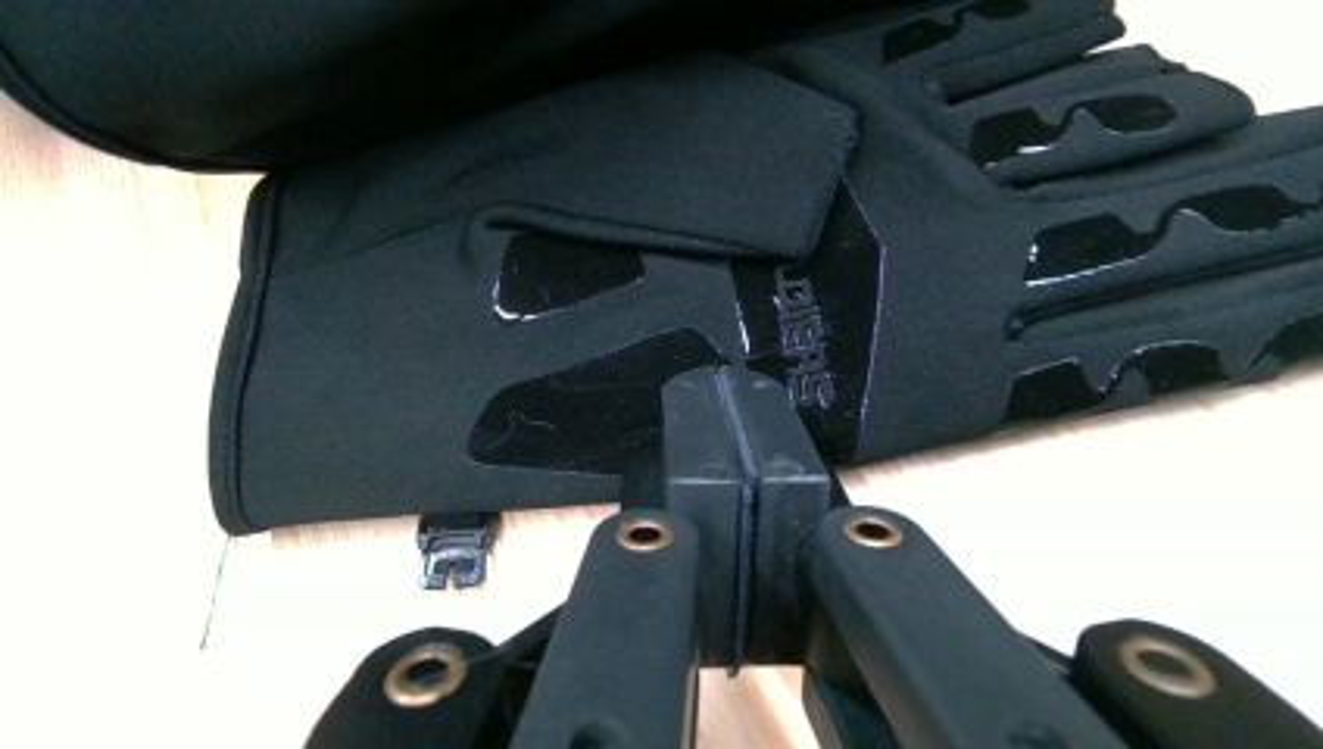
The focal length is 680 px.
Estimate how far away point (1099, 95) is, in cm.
13.1
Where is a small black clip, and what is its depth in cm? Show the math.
Position in the image: (457, 550)
Edges: (457, 516), (457, 588)
Apparent size = 588 - 516 = 72 px
True size ~ 1.3 cm
Distance = focal length * true size / apparent size = 680 * 1.3 / 72 = 12.3 cm
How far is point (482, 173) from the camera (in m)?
0.146
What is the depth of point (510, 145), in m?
0.149
